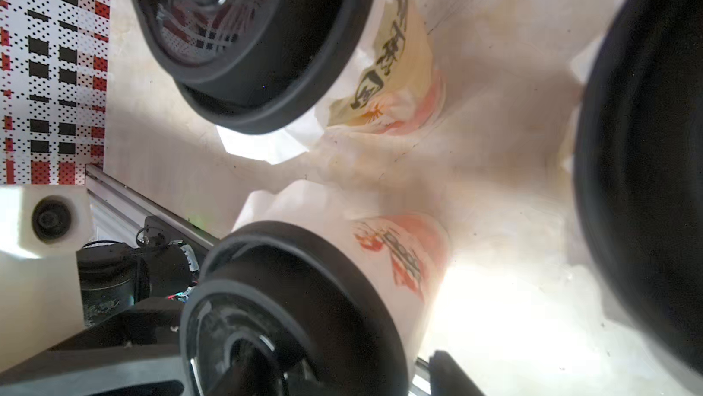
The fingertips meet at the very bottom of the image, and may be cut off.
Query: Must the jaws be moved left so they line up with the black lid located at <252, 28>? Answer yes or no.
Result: Yes
